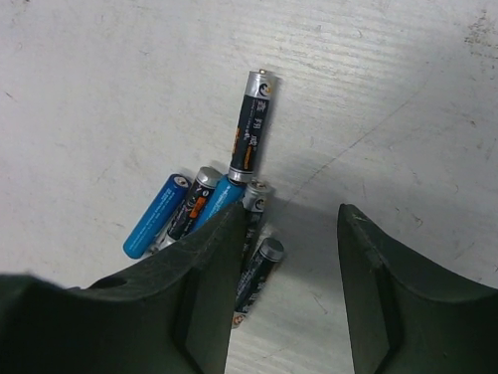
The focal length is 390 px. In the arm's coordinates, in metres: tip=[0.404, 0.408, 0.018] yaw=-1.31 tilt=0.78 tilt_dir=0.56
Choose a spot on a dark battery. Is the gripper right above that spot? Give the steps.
Dark battery: pixel (255, 194)
Going straight down, the gripper lands at: (294, 207)
Offset right in the picture ≈ -0.013 m
Offset up in the picture ≈ 0.006 m
Picture right, in the arm's axes = (cos(yaw), sin(yaw)) = (cos(-1.31), sin(-1.31)) = (0.258, -0.966)
Picture up, in the arm's axes = (-sin(yaw), cos(yaw)) = (0.966, 0.258)
Move = offset right · picture right + offset up · picture up = -0.013 · (0.258, -0.966) + 0.006 · (0.966, 0.258) = (0.002, 0.014) m
Goal = tip + move = (0.404, 0.408) + (0.002, 0.014) = (0.406, 0.422) m
Distance to move = √(0.002² + 0.014²) = 0.014 m
Lined up (within 0.02 m)? 0.014 < 0.02, so yes
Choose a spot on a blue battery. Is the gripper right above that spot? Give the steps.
Blue battery: pixel (170, 198)
Going straight down, the gripper lands at: (294, 207)
Offset right in the picture ≈ -0.050 m
Offset up in the picture ≈ 0.002 m
Picture right, in the arm's axes = (cos(yaw), sin(yaw)) = (cos(-1.31), sin(-1.31)) = (0.258, -0.966)
Picture up, in the arm's axes = (-sin(yaw), cos(yaw)) = (0.966, 0.258)
Move = offset right · picture right + offset up · picture up = -0.050 · (0.258, -0.966) + 0.002 · (0.966, 0.258) = (-0.011, 0.049) m
Goal = tip + move = (0.404, 0.408) + (-0.011, 0.049) = (0.393, 0.457) m
Distance to move = √((-0.011)² + 0.049²) = 0.050 m
Lined up (within 0.02 m)? 0.050 ≥ 0.02, so no
